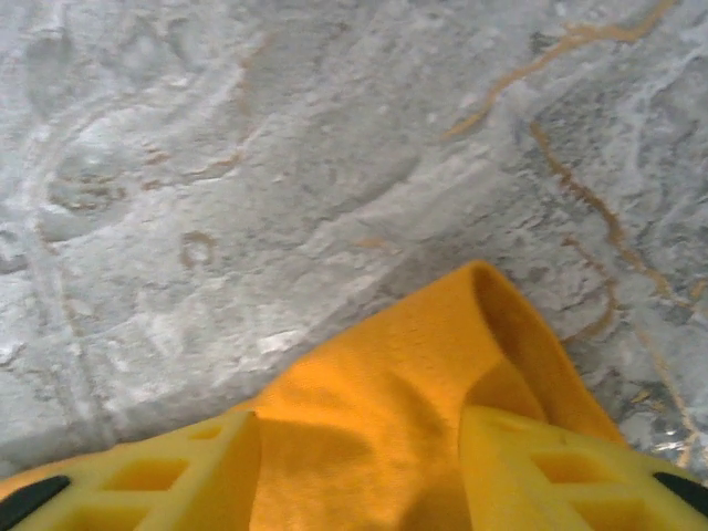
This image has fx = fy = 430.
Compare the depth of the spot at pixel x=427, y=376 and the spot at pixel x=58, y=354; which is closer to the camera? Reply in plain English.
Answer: Comparing how far the spot at pixel x=427, y=376 and the spot at pixel x=58, y=354 are from the camera, the nearer is the spot at pixel x=427, y=376.
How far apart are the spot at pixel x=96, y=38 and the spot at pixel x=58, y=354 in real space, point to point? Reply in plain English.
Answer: Taking depth into account, the spot at pixel x=96, y=38 and the spot at pixel x=58, y=354 are 4.9 inches apart.
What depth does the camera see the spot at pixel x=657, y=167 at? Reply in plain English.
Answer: The spot at pixel x=657, y=167 appears at a camera distance of 3.0 inches.
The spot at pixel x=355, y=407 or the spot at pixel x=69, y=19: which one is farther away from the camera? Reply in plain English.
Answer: Of the spot at pixel x=355, y=407 and the spot at pixel x=69, y=19, the one sitting further away is the spot at pixel x=69, y=19.
